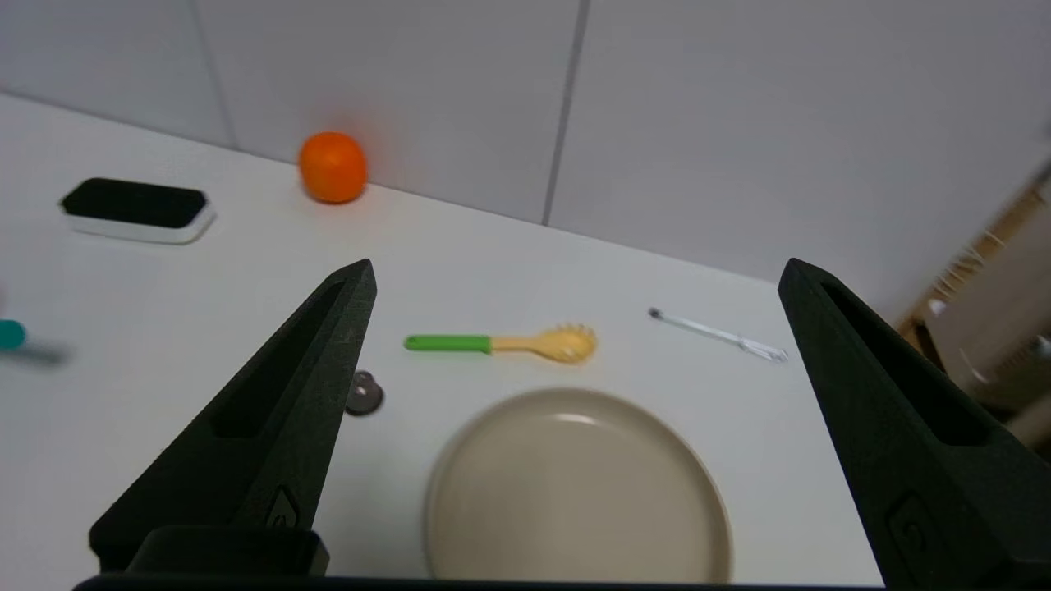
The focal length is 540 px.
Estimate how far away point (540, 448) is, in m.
0.426
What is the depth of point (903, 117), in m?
0.453
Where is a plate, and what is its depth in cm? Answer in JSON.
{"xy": [575, 495], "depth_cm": 40.4}
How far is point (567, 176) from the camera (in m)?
0.584
